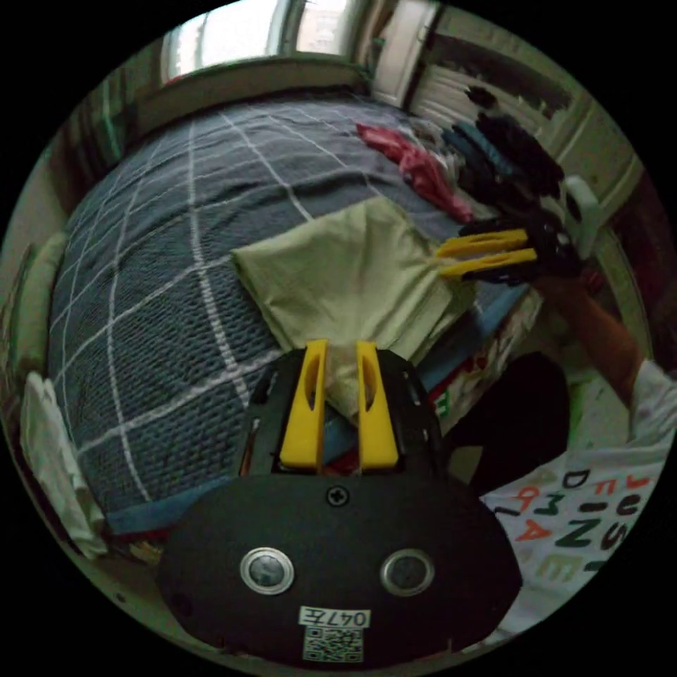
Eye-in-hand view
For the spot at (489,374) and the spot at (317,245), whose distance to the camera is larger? The spot at (489,374)
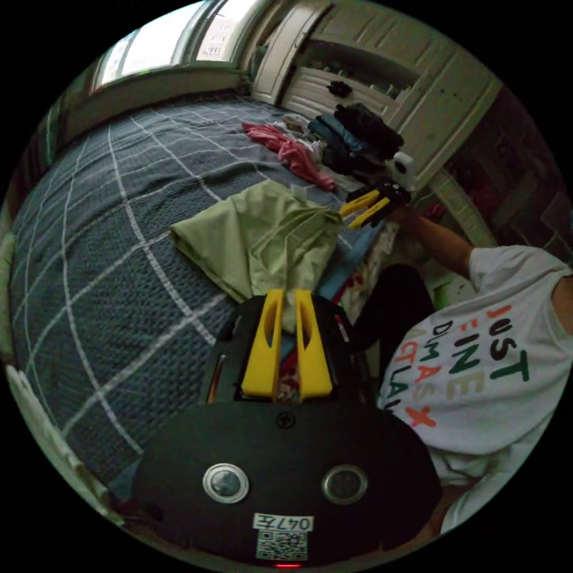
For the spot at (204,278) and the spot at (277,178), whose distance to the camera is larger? The spot at (277,178)
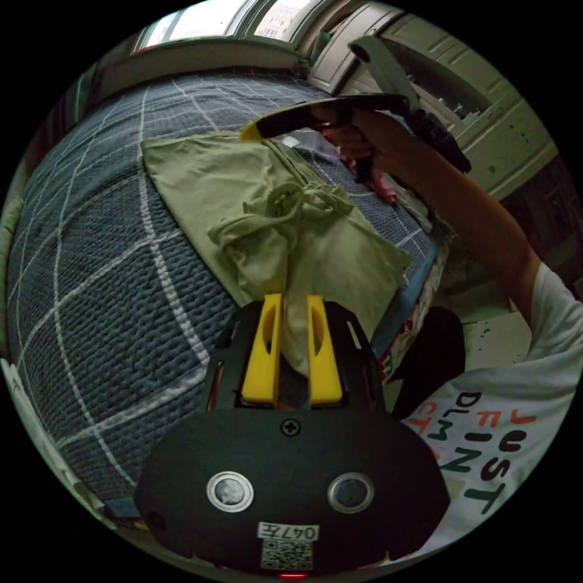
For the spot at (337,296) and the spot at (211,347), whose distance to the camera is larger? The spot at (337,296)
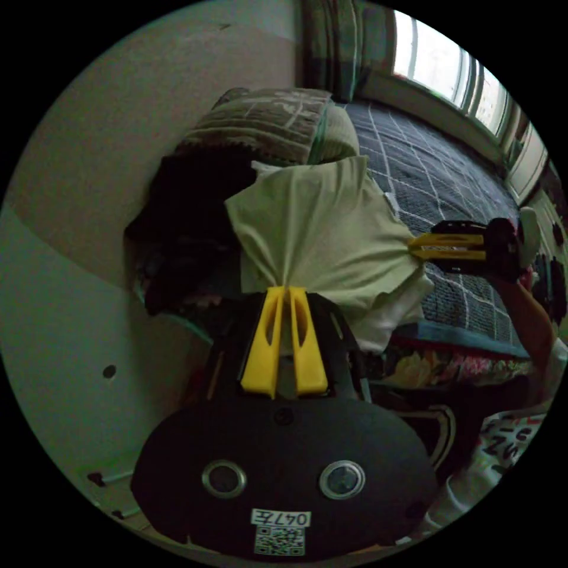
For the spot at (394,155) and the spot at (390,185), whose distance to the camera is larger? The spot at (394,155)
